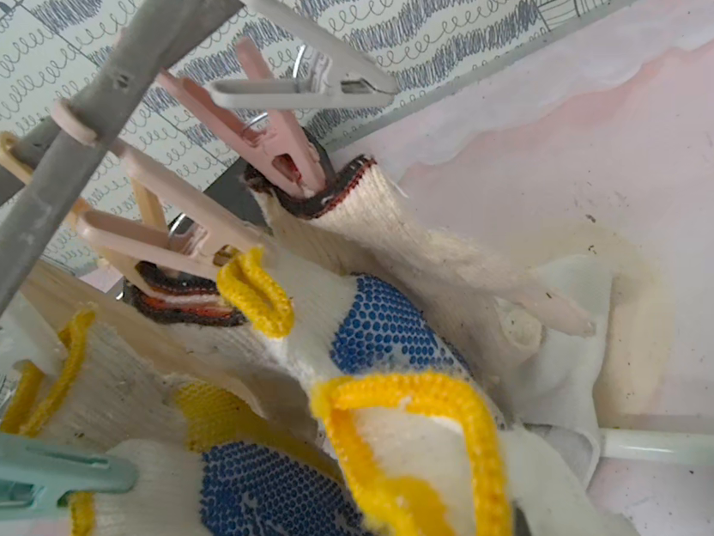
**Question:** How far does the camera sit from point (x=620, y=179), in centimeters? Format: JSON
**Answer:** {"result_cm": 36.4}

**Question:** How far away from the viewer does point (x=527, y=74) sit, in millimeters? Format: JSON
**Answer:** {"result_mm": 478}

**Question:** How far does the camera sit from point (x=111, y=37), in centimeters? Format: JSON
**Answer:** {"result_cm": 60.4}

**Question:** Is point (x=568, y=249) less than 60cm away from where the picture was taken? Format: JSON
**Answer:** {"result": true}

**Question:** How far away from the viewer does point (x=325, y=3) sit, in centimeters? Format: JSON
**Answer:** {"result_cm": 52.7}

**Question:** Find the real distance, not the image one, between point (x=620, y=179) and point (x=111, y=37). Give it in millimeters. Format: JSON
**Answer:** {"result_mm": 501}

